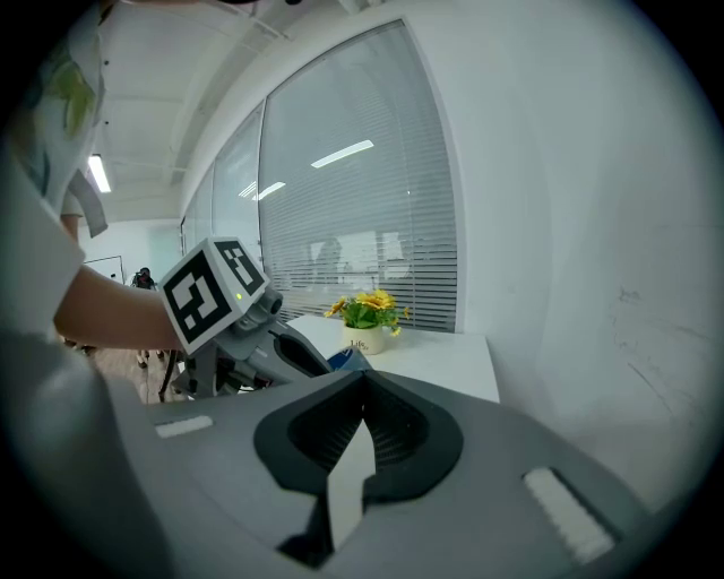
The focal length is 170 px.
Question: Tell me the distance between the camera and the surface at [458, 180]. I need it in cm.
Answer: 43.8 centimeters.

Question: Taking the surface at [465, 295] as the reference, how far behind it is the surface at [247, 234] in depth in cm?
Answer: 55.7 centimeters.

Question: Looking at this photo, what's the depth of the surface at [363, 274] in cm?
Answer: 67.8 centimeters.

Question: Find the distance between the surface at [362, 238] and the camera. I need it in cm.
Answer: 65.4 centimeters.

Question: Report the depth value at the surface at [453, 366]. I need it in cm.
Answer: 36.1 centimeters.

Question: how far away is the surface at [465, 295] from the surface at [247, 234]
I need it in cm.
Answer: 134.3 centimeters.

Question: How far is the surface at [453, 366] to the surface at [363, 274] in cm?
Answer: 45.3 centimeters.

